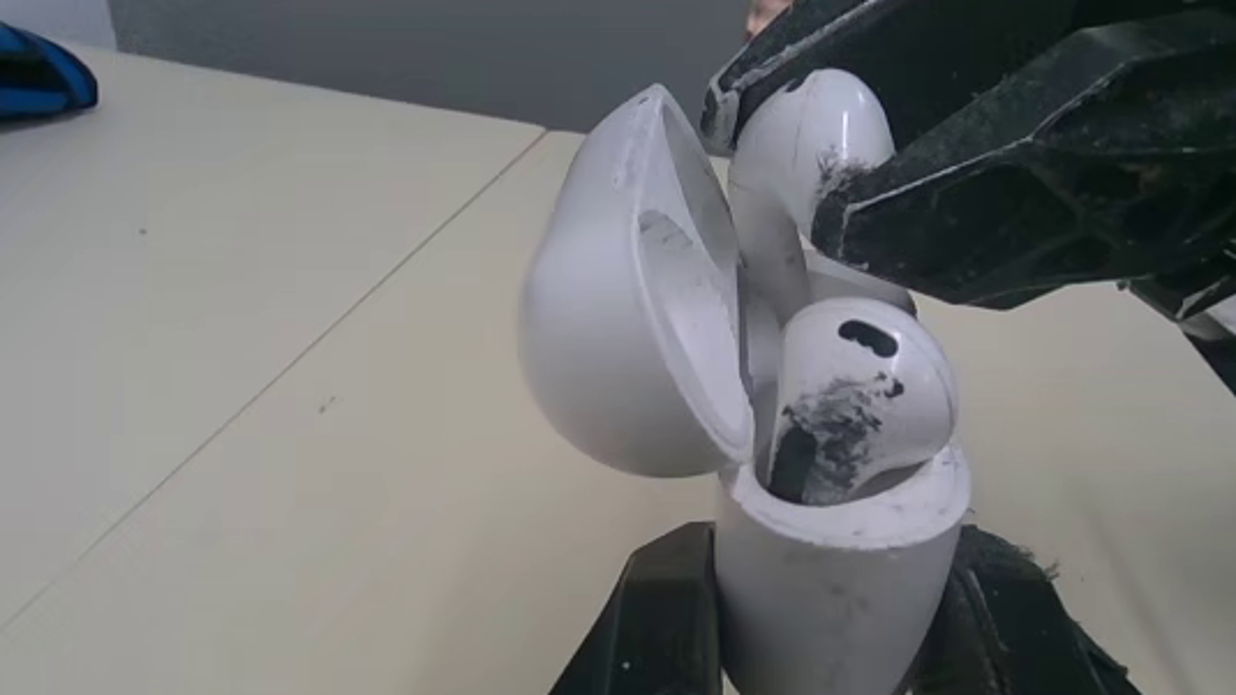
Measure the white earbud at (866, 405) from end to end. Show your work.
Actual size ≈ 1.5 cm
Edges: (856, 497), (879, 304)
Size in the image = sqrt((879 - 856)^2 + (497 - 304)^2) = 194 px
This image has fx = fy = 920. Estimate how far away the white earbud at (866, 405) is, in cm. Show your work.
Depth = focal length * actual size / size in the image = 920 * 1.5 / 194 = 7.1 cm
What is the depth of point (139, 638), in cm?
21.4
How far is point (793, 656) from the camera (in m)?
0.07
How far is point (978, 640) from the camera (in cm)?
6.8
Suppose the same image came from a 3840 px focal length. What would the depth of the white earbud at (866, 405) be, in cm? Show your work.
Depth = focal length * actual size / size in the image = 3840 * 1.5 / 194 = 29.7 cm
